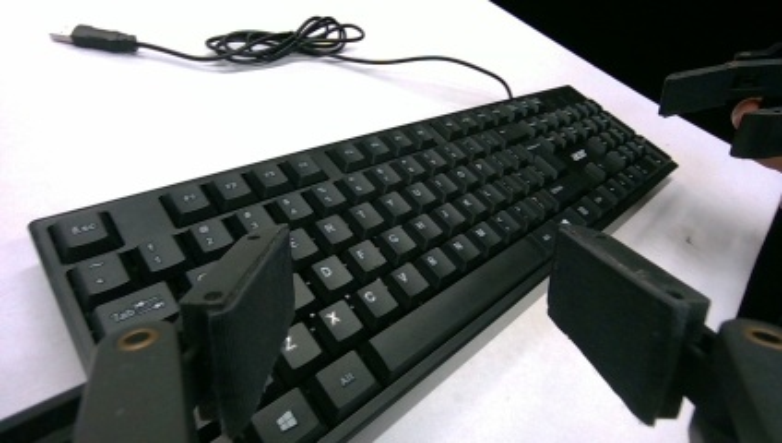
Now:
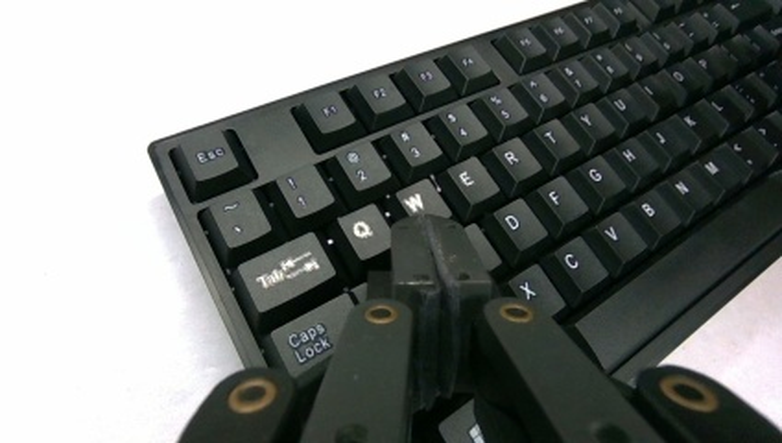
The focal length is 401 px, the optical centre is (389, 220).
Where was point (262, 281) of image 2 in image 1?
[115, 317]
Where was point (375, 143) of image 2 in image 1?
[224, 220]
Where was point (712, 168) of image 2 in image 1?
[481, 233]
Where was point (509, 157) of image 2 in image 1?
[329, 228]
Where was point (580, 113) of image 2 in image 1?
[386, 198]
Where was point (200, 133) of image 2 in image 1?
[77, 214]
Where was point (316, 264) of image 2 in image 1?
[163, 304]
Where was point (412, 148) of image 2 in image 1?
[252, 222]
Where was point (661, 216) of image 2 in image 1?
[441, 265]
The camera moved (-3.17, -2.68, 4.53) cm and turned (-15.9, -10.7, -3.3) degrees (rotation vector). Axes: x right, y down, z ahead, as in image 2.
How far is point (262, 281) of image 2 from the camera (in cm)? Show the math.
Same point in image 1: (115, 317)
Lens distortion: small
Corrected for the turn = (115, 317) rotated by (15.9, 10.7, 3.3) degrees = (217, 188)
Shift in y = 188 − 281 = -93 px
Pixels from centre = 188 − 220 = -32 px
Depth = (focal length × move down − pixels from centre × move ahead) ÷ shift = (401 × (-2.68) − (-32) × 4.53) ÷ (-93) = (-1074.68 − (-144.96)) ÷ (-93) = -929.72 ÷ (-93) = 10.0 cm
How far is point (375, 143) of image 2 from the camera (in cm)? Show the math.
Same point in image 1: (224, 220)
Lens distortion: small
Corrected for the turn = (224, 220) rotated by (15.9, 10.7, 3.3) degrees = (305, 101)
Shift in x = 305 − 375 = -70 px
Pixels from centre = 305 − 389 = -84 px
Depth = (focal length × move right − pixels from centre × move ahead) ÷ shift = (401 × (-3.17) − (-84) × 4.53) ÷ (-70) = (-1271.17 − (-380.52)) ÷ (-70) = -890.65 ÷ (-70) = 12.7 cm
